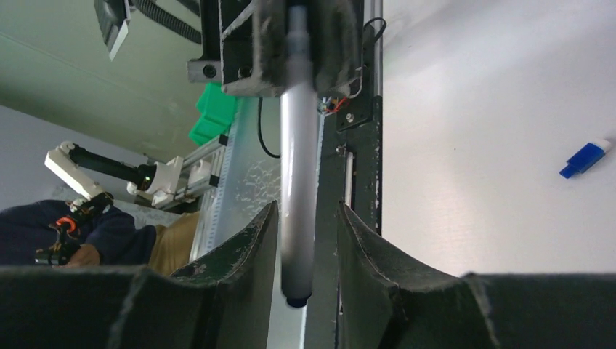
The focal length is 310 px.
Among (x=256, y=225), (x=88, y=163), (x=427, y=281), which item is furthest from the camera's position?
(x=88, y=163)

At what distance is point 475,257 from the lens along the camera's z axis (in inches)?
12.24

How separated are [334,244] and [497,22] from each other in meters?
0.352

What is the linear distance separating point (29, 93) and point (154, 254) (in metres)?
1.331

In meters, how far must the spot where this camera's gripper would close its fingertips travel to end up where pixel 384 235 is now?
0.273

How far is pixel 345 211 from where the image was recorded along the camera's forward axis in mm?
134

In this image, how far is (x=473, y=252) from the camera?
31.3cm

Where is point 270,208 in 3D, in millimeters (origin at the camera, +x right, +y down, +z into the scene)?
(-17, 15, 136)

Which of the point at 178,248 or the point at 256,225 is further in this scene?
the point at 178,248

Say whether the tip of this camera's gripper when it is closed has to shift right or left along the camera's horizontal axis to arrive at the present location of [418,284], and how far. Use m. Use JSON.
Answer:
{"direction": "right", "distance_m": 0.024}

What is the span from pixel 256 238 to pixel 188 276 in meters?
0.033

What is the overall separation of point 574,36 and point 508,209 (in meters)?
0.186

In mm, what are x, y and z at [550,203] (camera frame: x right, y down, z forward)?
(217, 26, 279)

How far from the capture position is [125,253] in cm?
102.2

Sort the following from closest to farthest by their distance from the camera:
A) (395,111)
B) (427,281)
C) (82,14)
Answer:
1. (427,281)
2. (395,111)
3. (82,14)

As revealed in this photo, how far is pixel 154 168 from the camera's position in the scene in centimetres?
101.5

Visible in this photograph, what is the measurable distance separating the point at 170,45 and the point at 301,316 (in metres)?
1.482

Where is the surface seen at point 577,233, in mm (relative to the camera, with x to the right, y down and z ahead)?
(224, 49, 259)

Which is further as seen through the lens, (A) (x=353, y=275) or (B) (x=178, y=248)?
(B) (x=178, y=248)

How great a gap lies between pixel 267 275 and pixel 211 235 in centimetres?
69.7

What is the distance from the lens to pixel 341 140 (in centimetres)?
51.6

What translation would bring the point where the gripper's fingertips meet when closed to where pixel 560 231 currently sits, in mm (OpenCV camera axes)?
(218, 32, 118)

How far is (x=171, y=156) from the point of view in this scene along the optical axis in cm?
223.0

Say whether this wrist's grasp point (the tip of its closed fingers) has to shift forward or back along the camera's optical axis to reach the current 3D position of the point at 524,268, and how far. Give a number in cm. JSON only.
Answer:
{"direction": "forward", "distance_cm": 12.9}

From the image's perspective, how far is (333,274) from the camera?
432mm

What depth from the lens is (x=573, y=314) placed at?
32 millimetres

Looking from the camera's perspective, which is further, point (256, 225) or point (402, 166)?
point (402, 166)
